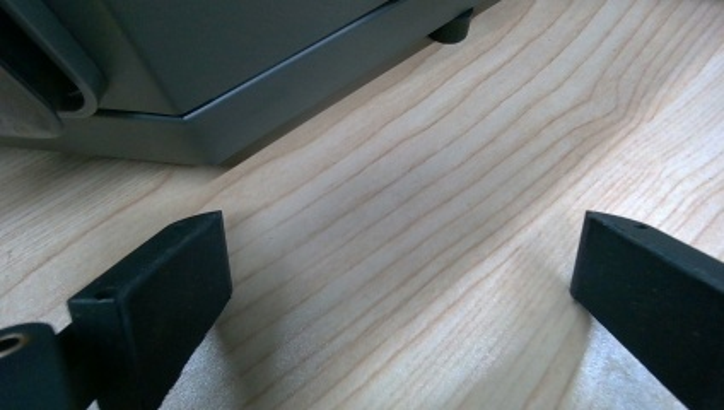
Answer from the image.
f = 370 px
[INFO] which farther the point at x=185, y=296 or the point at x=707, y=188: the point at x=707, y=188
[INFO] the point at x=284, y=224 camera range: 0.102 m
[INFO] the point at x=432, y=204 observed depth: 0.105 m
